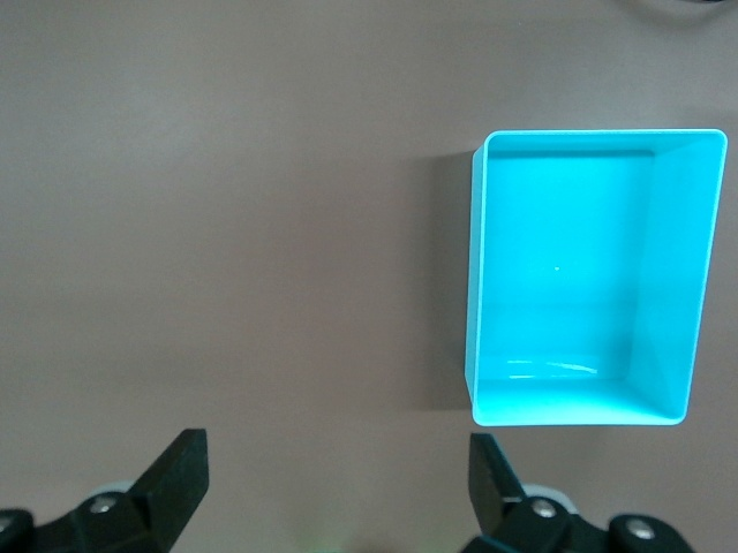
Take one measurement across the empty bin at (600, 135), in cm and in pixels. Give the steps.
Physical span ≈ 32.3 cm
Edges: (590, 425), (599, 132)
Span in the image = √((599 - 590)² + (425 - 132)²) = 293 px
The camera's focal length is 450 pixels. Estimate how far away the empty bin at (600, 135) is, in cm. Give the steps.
Depth = focal length × physical span / span in the image = 450 × 32.3 / 293 = 49.6 cm
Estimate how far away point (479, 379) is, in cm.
60.2
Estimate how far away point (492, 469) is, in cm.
12.2
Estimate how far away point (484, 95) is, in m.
0.525
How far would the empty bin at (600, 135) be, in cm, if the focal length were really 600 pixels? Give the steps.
Depth = focal length × physical span / span in the image = 600 × 32.3 / 293 = 66.1 cm
